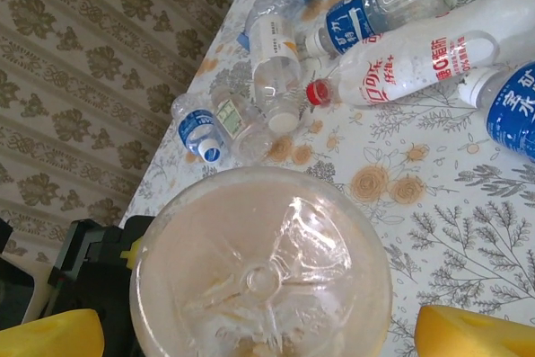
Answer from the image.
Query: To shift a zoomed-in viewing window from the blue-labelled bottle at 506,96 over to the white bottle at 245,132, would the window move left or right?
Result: left
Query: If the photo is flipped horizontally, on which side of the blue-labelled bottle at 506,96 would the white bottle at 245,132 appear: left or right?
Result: right
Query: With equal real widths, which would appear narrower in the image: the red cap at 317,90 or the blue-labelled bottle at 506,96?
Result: the red cap
